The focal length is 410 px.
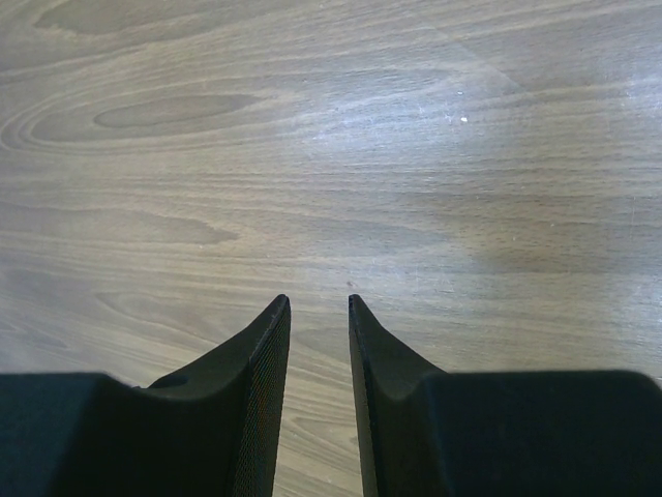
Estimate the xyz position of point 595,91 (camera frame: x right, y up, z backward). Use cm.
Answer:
(9.8, 5.9, -15.0)

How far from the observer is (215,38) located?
0.227 m

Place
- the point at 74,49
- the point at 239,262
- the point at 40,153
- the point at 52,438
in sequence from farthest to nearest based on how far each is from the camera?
the point at 40,153
the point at 74,49
the point at 239,262
the point at 52,438

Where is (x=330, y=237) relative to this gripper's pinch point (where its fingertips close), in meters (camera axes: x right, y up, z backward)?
(0.004, 0.027, -0.075)

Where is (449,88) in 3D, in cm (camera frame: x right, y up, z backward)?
(5.0, 7.0, -17.4)

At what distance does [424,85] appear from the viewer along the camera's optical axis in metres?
0.179

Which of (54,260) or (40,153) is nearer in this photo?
(40,153)

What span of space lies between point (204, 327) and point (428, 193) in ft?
0.645

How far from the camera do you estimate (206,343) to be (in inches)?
11.97

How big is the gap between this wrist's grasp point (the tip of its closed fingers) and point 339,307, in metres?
0.087

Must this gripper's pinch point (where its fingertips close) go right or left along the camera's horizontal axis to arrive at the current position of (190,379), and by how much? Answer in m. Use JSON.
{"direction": "left", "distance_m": 0.020}

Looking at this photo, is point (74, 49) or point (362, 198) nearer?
point (362, 198)

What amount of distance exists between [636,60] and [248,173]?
0.187 meters

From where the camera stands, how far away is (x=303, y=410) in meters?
0.272

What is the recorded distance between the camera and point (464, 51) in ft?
0.549

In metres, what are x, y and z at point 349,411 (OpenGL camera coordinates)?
(0.009, -0.100, -0.252)

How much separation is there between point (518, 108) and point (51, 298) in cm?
45.5

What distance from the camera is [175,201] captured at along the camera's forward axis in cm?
27.9

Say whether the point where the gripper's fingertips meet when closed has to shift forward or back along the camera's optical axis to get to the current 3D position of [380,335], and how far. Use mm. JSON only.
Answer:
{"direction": "back", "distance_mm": 46}

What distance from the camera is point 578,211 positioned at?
16.3 centimetres

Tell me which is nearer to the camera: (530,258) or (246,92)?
(530,258)

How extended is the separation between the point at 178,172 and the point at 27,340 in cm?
36.1

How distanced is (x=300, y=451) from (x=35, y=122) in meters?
0.343

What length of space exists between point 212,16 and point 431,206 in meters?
0.161

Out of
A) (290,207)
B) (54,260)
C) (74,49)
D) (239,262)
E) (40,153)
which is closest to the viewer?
(290,207)

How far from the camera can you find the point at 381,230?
208 mm

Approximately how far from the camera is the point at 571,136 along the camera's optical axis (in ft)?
0.515
